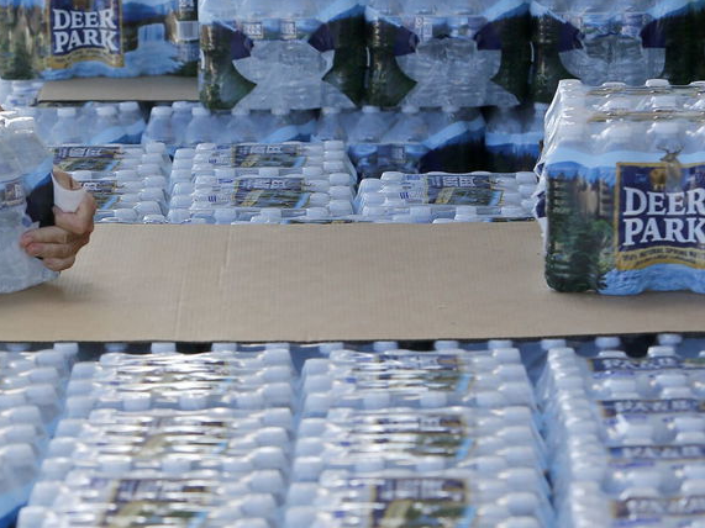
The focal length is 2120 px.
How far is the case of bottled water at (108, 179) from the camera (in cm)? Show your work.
Opposite edges: (54, 161), (170, 161)
Physical size: about 25.9 cm
Size in pixels = 170 - 54 = 116 px
Distance = focal length * physical size / size in pixels = 2120 * 25.9 / 116 = 473.3 cm
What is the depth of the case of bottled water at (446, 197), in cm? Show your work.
Opposite edges: (356, 197), (534, 197)
Physical size: about 37.9 cm
Size in pixels = 534 - 356 = 178 px
Distance = focal length * physical size / size in pixels = 2120 * 37.9 / 178 = 451.4 cm
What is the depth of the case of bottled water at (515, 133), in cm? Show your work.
Opposite edges: (515, 106), (515, 172)
Physical size: about 16.6 cm
Size in pixels = 172 - 106 = 66 px
Distance = focal length * physical size / size in pixels = 2120 * 16.6 / 66 = 533.2 cm
